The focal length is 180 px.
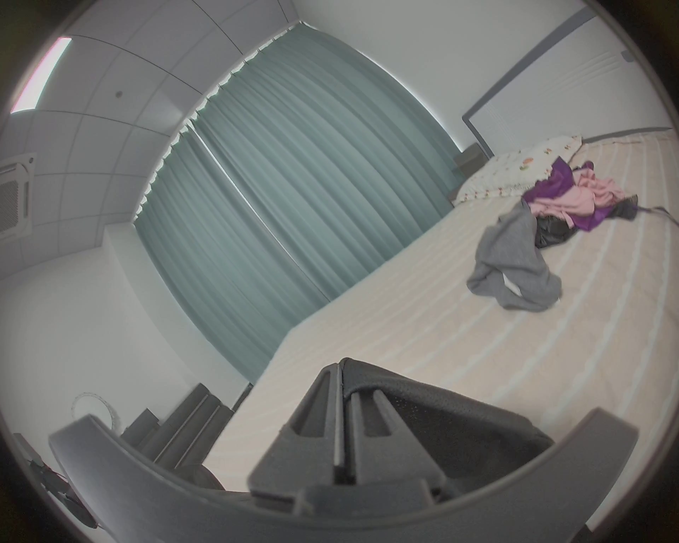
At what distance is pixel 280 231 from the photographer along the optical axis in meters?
1.52

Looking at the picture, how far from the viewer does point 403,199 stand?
135.7 centimetres

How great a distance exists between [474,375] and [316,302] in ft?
4.93

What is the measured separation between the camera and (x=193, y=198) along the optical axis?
1.52m

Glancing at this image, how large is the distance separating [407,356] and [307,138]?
164.0cm

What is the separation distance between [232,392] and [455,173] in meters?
3.30

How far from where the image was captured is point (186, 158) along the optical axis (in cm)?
141.5

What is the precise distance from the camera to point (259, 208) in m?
1.49

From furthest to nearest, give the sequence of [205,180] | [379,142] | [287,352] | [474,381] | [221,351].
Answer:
[221,351]
[205,180]
[379,142]
[287,352]
[474,381]

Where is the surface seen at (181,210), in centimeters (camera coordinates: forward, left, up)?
(156.8, 172.3, 67.4)

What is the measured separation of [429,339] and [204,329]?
2.51 meters

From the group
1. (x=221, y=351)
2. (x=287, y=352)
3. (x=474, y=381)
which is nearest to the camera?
(x=474, y=381)

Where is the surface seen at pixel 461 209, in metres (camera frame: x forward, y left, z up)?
(0.904, -0.705, 0.357)

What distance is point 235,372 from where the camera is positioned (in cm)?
200.4

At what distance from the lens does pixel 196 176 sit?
145.8 centimetres

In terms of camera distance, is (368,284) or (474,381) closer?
(474,381)

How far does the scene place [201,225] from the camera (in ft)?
5.20

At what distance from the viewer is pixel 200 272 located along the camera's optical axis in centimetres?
172.5

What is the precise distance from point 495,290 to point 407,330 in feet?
0.77

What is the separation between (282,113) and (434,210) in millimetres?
1549

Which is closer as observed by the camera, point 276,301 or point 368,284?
point 368,284

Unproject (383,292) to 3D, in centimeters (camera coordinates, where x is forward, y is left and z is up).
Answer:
(77.8, -19.5, -8.7)

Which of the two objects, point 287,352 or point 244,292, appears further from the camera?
point 244,292
